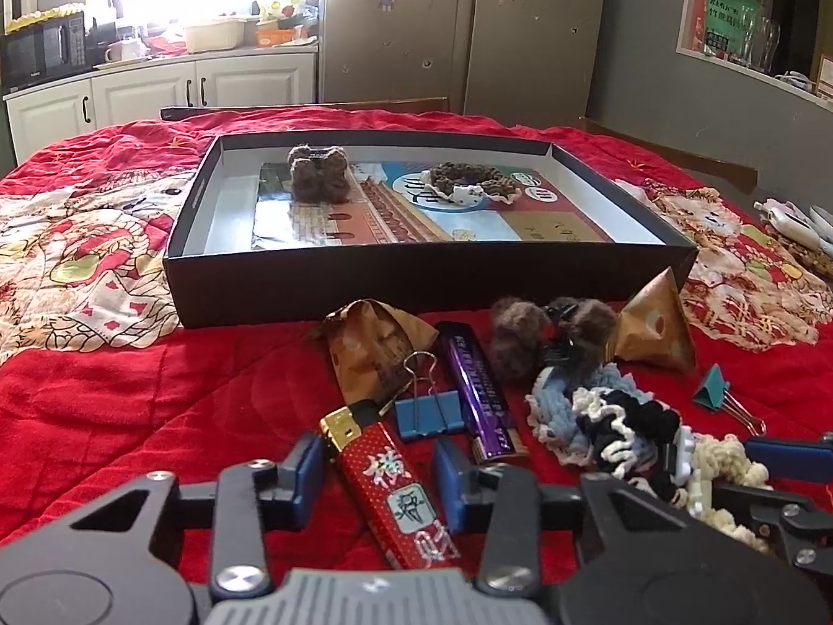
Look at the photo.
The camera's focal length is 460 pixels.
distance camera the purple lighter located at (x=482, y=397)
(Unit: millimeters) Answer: 184 millimeters
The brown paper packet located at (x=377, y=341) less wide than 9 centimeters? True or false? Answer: True
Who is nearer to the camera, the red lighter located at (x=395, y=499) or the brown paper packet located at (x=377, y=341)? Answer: The red lighter
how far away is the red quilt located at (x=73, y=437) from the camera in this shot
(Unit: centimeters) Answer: 16.0 centimeters
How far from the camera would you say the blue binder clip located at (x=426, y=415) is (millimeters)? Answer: 179 millimeters
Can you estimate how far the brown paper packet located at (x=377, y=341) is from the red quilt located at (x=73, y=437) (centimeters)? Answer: 13.5 centimeters
